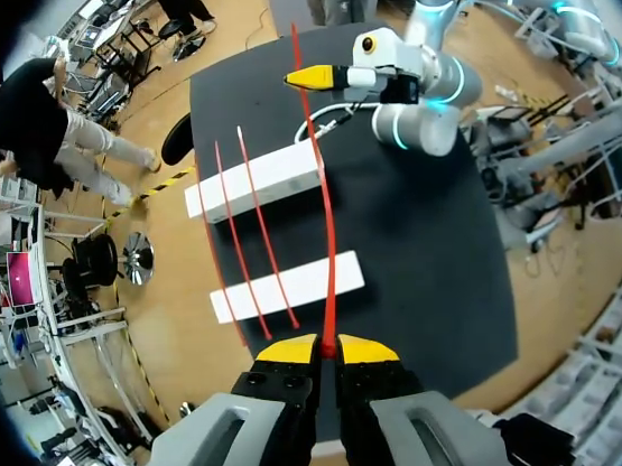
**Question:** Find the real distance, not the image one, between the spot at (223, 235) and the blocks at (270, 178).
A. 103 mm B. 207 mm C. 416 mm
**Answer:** B

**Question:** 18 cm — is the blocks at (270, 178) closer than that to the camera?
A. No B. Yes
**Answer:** A

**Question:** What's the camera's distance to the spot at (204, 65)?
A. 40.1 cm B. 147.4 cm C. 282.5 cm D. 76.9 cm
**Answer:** B

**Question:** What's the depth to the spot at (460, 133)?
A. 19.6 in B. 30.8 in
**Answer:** A

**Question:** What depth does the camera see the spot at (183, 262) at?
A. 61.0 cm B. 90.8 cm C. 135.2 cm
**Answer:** C

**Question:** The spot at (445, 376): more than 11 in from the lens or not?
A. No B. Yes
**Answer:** B

